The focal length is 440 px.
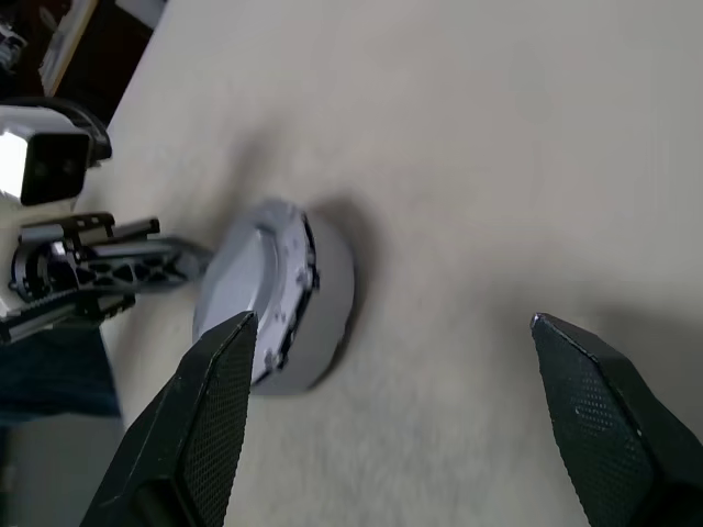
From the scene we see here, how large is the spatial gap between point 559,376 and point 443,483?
59 millimetres

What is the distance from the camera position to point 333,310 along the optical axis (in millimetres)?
160

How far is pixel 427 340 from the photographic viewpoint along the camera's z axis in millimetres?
145

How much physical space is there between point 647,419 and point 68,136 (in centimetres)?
26.4

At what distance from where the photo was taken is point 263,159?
265mm

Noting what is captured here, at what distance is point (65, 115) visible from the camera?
0.24 metres

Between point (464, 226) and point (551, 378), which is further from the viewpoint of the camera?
point (464, 226)

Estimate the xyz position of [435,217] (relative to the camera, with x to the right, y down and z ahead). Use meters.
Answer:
(0.033, -0.016, 0.158)

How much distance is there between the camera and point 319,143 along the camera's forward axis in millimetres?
227

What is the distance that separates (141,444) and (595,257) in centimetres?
11.4

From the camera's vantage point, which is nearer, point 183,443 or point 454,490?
point 183,443

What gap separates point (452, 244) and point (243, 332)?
3.29 inches

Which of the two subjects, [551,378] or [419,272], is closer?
[551,378]

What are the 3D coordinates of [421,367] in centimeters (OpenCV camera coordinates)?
(2.6, 3.4, 14.4)

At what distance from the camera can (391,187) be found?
17.9 centimetres

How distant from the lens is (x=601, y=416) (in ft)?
0.24

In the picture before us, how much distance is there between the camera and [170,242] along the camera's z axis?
21.7cm

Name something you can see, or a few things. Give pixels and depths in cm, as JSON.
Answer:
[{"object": "housing", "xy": [325, 295], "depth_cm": 15.6}]
